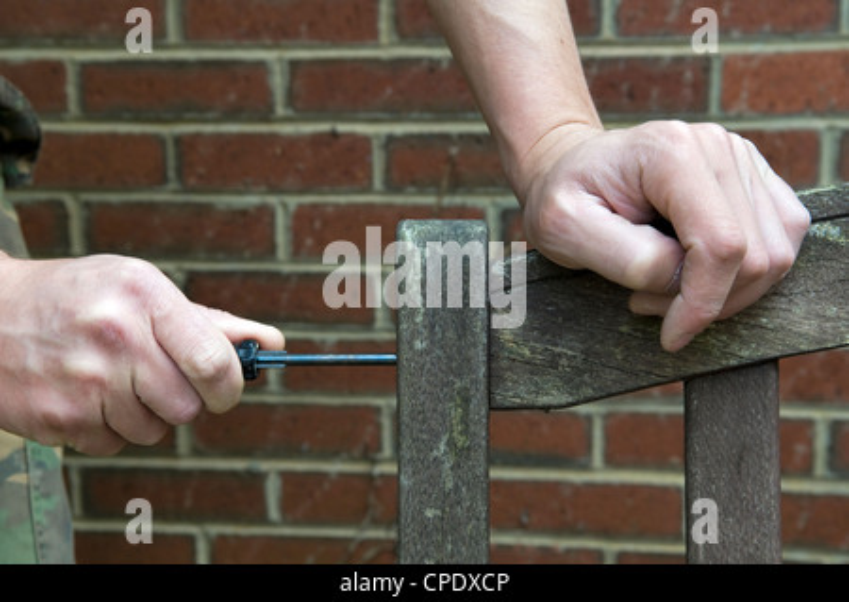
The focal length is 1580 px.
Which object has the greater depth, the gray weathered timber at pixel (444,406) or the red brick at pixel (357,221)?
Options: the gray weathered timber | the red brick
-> the red brick
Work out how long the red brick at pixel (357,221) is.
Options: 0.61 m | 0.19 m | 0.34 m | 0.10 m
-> 0.19 m
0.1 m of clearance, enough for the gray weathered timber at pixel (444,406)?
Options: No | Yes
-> Yes
